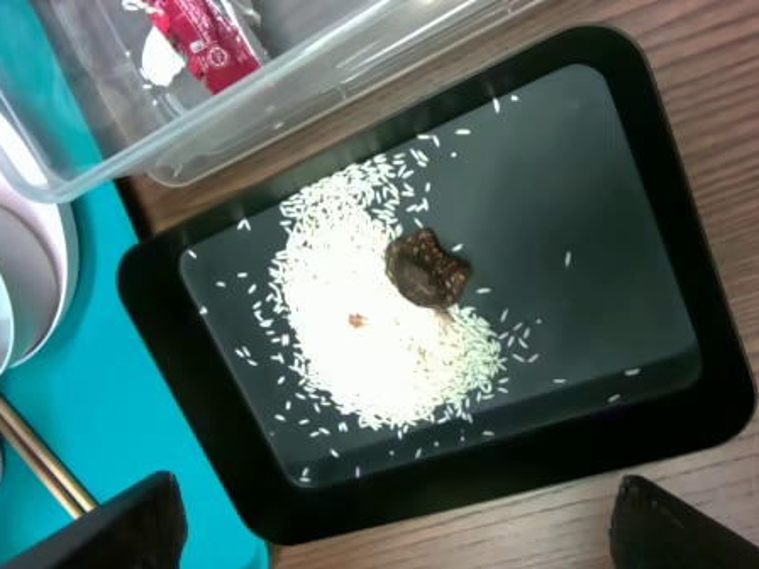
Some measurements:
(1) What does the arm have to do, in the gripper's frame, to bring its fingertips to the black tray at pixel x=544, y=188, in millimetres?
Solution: right by 70 millimeters, up by 12 millimeters and forward by 189 millimeters
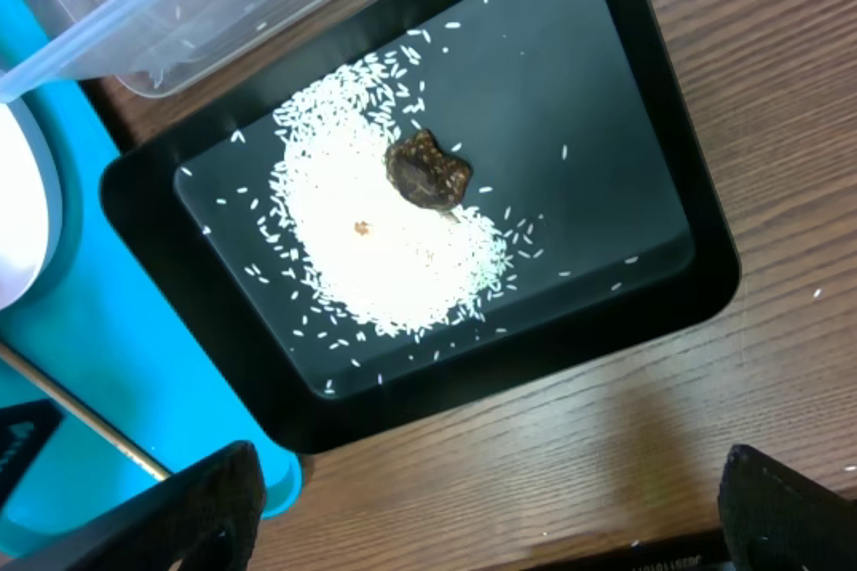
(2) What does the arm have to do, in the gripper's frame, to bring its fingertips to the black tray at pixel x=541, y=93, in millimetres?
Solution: right by 24 millimeters, up by 50 millimeters and forward by 192 millimeters
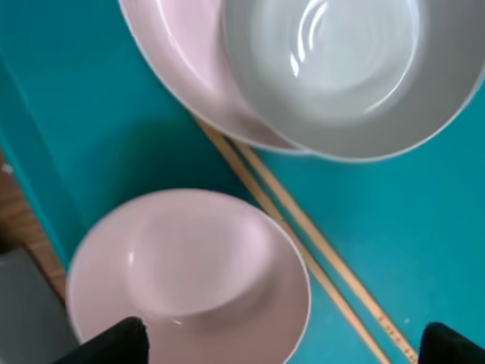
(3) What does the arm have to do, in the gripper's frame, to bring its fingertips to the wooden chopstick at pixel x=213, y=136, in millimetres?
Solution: left by 39 millimeters, up by 16 millimeters and forward by 133 millimeters
